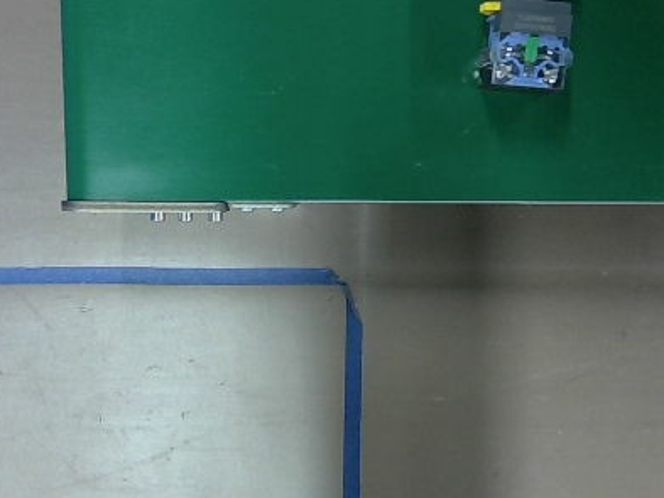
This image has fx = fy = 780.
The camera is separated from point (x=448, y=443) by 47.3 cm.
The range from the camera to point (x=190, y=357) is 46.2 cm.
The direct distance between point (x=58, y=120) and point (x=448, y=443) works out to 29.8 cm.
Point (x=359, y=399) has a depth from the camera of 46.8 cm.
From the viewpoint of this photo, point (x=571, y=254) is 46.6 cm away.
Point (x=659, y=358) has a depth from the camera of 47.4 cm.
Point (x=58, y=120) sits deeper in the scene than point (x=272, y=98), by 6.4 cm.
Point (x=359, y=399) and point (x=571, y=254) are 15.3 cm apart.
